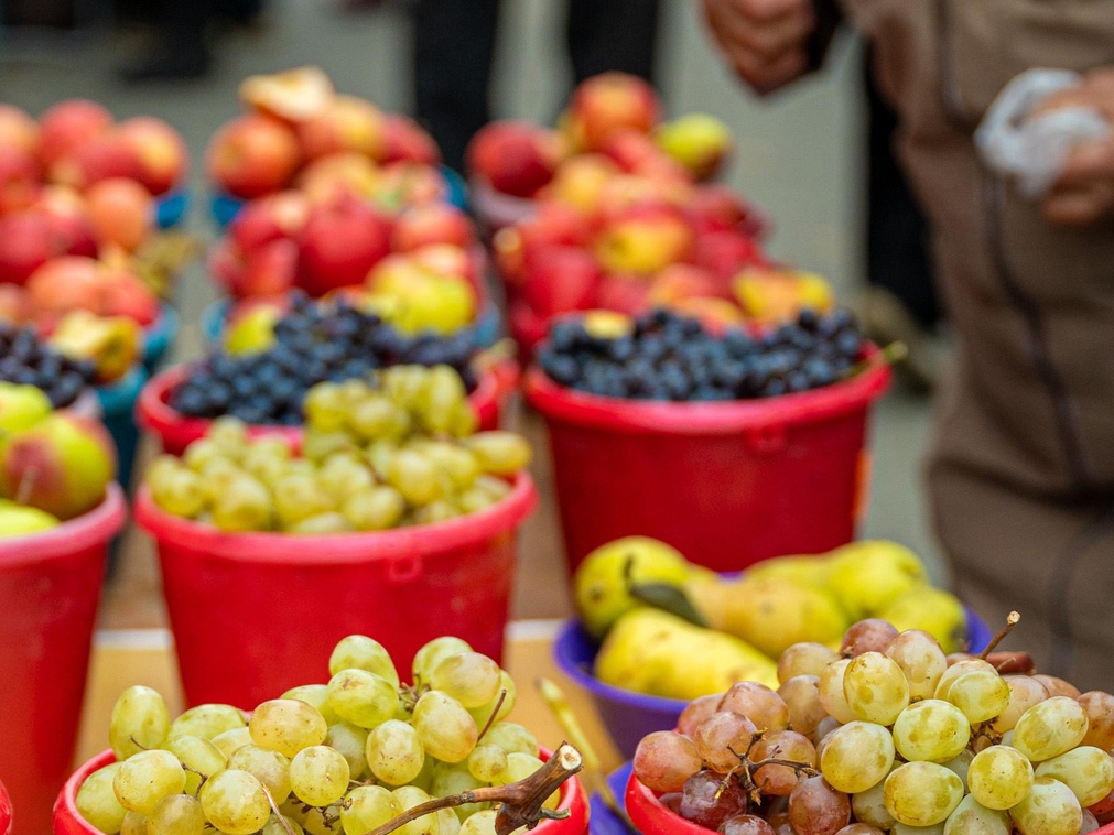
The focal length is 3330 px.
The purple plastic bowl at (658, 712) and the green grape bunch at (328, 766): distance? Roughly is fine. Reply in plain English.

roughly 0.4 metres

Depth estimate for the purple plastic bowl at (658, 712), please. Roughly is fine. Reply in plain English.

Depth: 1.5 metres.

